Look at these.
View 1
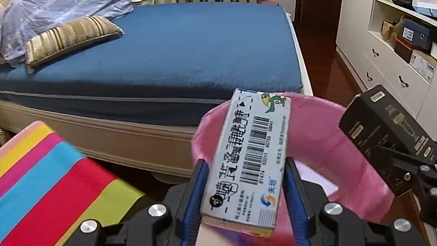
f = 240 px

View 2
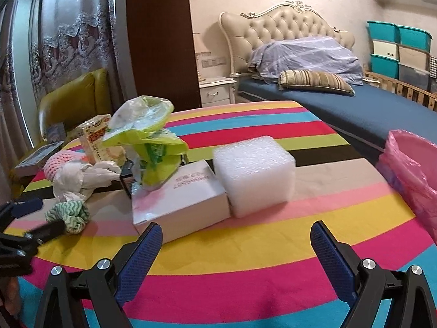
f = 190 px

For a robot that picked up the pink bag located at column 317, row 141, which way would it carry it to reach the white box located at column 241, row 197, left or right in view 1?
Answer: Left.
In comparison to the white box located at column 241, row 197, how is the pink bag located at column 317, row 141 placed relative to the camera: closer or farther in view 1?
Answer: Farther.
